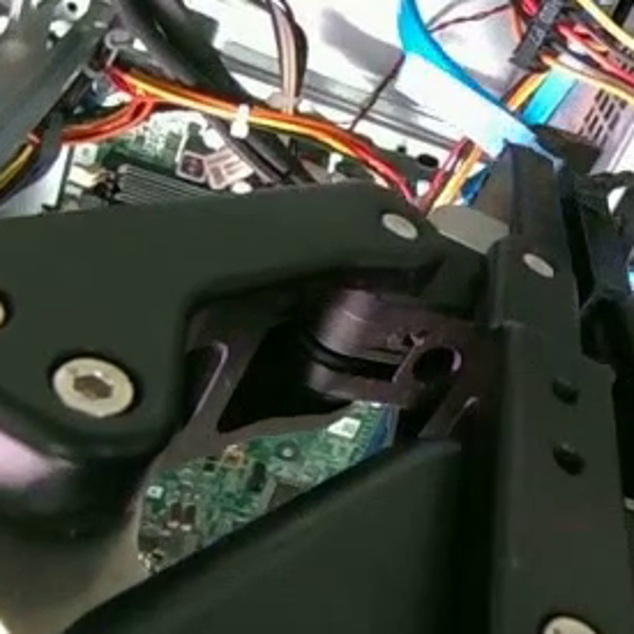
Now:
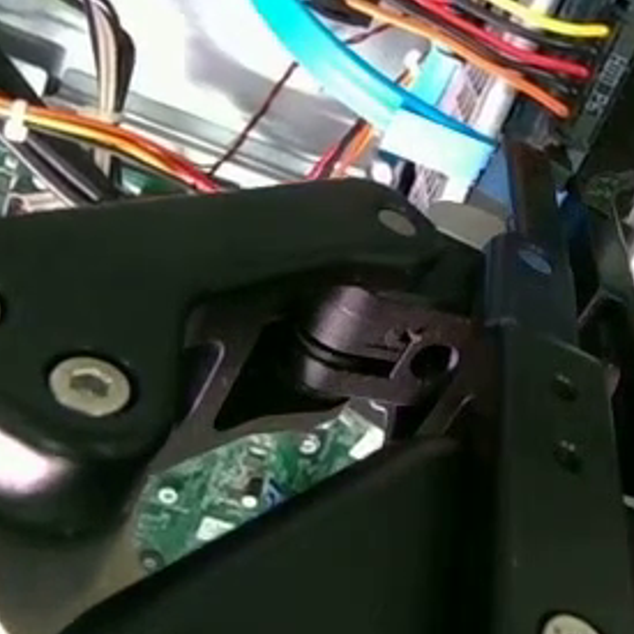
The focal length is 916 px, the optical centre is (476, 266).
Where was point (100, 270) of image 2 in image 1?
on the gripper
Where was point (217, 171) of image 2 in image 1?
[353, 126]
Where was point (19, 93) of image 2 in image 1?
[240, 98]
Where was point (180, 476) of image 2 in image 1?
hidden
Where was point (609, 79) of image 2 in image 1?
out of view
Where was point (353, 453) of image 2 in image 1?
hidden
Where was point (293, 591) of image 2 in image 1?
on the gripper
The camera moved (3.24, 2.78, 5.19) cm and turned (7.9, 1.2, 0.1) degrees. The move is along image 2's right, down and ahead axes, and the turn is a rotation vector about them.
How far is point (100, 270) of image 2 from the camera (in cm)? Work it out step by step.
Match in image 1: it moves with the camera, so can't triangulate
Estimated depth ~ 8.1 cm
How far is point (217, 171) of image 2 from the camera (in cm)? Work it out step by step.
Match in image 1: (353, 126)
Lens distortion: small
Without the rotation = (353, 126) rotated by (-7.9, -1.2, -0.1) degrees = (335, 253)
Parallax in x = 335 - 217 = 118 px
Pixels from centre = 335 - 476 = -141 px
Depth = (focal length * move right - pixels from centre * move ahead) / parallax = (916 * 3.24 - (-141) * 5.19) / 118 = (2967.84 - (-731.79)) / 118 = 3699.63 / 118 = 31.4 cm
